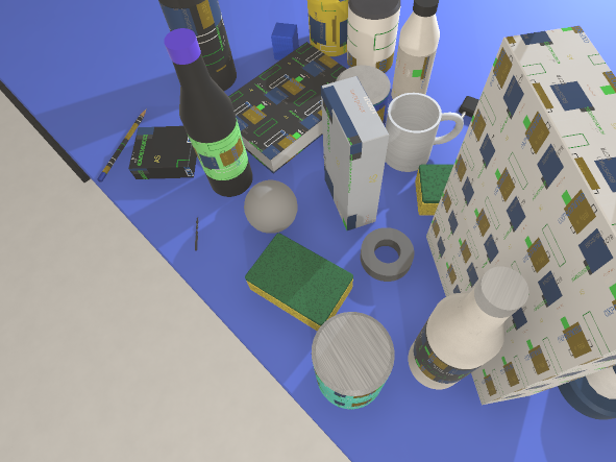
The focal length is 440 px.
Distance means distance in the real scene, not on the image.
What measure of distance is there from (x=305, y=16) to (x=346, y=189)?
43.6cm

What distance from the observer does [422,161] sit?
0.59 m

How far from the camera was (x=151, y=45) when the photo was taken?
0.76 metres

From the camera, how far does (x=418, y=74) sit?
60.5 cm

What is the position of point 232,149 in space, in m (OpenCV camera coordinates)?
(-0.090, -0.097, 0.530)

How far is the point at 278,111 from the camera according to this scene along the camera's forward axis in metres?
0.63

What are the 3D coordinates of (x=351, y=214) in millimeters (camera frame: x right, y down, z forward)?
(53, -20, 535)

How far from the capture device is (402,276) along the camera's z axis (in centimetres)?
53.7

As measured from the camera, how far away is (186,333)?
1.33 meters

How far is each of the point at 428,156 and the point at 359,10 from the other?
22.3cm

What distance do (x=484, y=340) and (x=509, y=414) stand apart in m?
0.19

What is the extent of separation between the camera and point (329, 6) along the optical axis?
24.99 inches

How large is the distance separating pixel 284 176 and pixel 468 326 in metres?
0.36

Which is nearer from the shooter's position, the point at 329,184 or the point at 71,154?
the point at 329,184

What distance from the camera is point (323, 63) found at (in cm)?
67.0

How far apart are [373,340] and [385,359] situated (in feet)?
0.06

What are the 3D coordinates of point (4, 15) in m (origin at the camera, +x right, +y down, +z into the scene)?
(-0.557, -0.397, 0.819)

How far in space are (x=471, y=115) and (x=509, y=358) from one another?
388mm

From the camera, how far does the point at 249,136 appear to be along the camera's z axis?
612 mm
